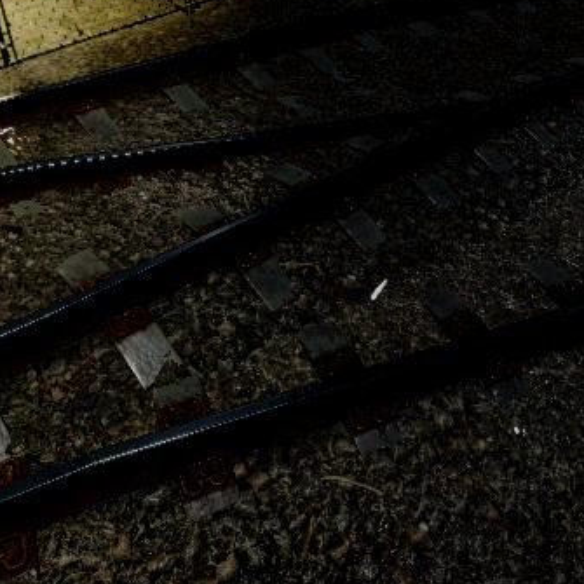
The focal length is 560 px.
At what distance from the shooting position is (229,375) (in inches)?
109

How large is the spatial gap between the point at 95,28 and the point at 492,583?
6157 mm

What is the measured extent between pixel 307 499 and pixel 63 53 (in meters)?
4.77

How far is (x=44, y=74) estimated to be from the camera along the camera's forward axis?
4.74 m

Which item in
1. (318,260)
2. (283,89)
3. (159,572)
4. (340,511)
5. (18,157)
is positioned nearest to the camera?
(159,572)

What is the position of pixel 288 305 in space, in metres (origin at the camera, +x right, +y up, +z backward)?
(-0.01, -0.06, -3.06)

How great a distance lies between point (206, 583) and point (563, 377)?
1.91 m

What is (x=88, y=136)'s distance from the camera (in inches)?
158

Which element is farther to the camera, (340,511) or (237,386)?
(237,386)

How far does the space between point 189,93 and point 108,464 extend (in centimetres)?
320

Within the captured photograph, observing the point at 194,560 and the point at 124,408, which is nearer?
the point at 194,560

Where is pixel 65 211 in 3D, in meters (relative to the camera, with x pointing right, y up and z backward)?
(-1.39, 0.51, -3.47)

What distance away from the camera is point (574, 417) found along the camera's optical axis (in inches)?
107

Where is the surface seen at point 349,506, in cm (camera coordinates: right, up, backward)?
(24, -85, -239)

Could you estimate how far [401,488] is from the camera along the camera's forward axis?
2.45m

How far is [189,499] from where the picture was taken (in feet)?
7.65

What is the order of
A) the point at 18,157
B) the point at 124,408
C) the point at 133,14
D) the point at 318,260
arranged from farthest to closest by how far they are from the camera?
the point at 133,14 > the point at 18,157 > the point at 318,260 > the point at 124,408

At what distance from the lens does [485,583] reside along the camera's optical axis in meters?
2.28

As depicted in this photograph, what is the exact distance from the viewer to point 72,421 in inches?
101

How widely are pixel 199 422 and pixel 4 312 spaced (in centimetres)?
128

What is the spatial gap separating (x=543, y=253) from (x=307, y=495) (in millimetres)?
2178

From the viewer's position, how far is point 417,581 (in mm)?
2261

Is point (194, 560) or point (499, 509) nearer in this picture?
point (194, 560)
